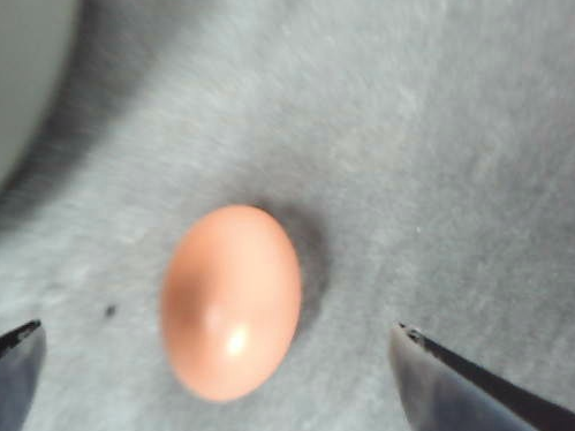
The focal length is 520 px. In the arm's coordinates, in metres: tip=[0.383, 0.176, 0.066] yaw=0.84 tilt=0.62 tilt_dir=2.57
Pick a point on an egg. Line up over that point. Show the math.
Egg: pixel (232, 290)
Where the gripper would land: (230, 337)
Error right in the image ≈ 0.000 m
Error up in the image ≈ 0.013 m
Image right, in the arm's axes = (cos(yaw), sin(yaw)) = (cos(0.84), sin(0.84)) = (0.667, 0.745)
Image up, in the arm's axes = (-sin(yaw), cos(yaw)) = (-0.745, 0.667)
Move = error right × image right + error up × image up = 0.000 × (0.667, 0.745) + 0.013 × (-0.745, 0.667) = (-0.010, 0.009) m
New position = tip + move = (0.383, 0.176) + (-0.010, 0.009) = (0.373, 0.185) m
Length of the move = √((-0.010)² + 0.009²) = 0.013 m
Lined up to begin with (within 0.02 m)? 0.013 < 0.02, so yes
